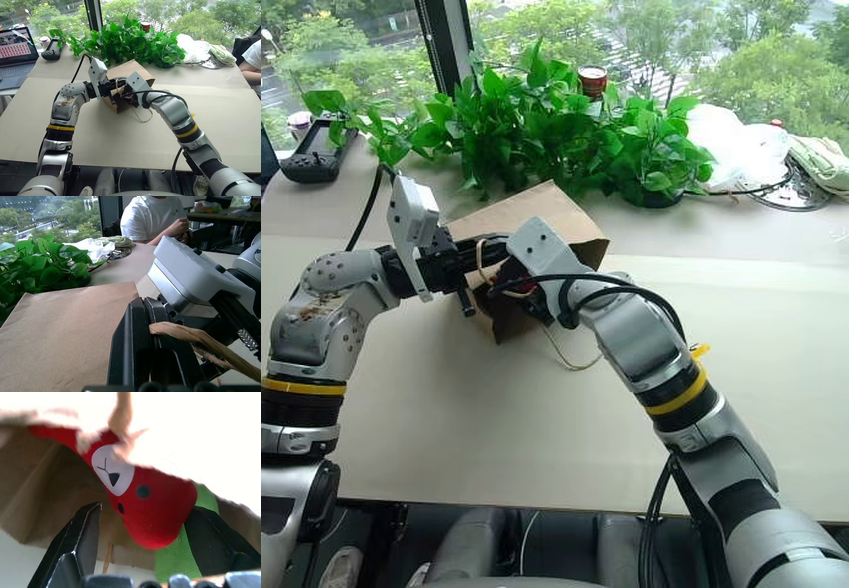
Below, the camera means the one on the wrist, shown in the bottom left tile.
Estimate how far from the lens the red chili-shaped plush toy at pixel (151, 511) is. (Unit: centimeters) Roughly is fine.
Approximately 8 centimeters
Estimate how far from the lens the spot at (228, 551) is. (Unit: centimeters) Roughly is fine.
Approximately 6 centimeters
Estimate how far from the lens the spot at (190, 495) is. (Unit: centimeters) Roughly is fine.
Approximately 8 centimeters
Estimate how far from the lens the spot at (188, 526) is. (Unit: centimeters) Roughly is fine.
Approximately 9 centimeters
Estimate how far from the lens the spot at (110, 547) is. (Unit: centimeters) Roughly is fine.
Approximately 13 centimeters
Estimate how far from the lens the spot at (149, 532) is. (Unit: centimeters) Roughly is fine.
Approximately 9 centimeters
